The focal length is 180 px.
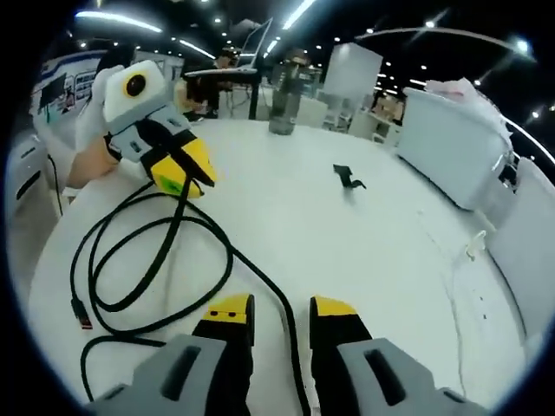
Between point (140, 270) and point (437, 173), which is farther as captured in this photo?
point (437, 173)

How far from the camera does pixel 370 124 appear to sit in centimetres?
311.9

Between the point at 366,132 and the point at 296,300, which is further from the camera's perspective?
the point at 366,132

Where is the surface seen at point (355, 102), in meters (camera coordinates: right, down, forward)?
(1.619, -2.515, 3.615)

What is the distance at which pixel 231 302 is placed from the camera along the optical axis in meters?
0.09

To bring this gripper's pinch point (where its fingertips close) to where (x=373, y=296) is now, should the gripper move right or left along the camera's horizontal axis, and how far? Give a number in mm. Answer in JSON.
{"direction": "right", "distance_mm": 67}

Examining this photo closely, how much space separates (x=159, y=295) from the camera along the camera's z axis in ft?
0.35

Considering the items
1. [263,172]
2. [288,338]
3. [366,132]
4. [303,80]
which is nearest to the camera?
[288,338]

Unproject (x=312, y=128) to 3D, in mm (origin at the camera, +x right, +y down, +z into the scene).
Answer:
(92, -285, 607)

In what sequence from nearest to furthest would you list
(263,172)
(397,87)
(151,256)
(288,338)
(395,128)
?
(288,338)
(151,256)
(263,172)
(395,128)
(397,87)

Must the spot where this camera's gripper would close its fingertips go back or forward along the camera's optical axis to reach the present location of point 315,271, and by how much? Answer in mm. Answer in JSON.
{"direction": "forward", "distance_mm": 28}

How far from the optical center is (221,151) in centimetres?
32.5

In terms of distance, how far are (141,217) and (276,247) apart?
0.16 m

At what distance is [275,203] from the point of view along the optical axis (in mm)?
224

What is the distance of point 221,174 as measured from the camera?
25.8 centimetres

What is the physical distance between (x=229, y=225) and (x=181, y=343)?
0.14 meters

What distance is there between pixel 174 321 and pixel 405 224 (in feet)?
1.01

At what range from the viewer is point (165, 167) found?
0.399 feet

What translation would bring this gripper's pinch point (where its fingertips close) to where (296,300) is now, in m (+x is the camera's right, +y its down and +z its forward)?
(-0.004, 0.016, 0.003)

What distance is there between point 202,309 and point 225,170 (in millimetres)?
211

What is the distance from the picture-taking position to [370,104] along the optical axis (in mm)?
3260

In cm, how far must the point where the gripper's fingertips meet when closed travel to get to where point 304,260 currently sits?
3.7

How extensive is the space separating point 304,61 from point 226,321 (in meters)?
0.52

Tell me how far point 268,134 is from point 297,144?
85mm

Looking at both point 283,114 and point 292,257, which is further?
point 283,114

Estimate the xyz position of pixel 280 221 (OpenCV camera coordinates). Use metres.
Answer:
(-0.007, 0.014, 0.200)

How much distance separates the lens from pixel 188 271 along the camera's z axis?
13.1cm
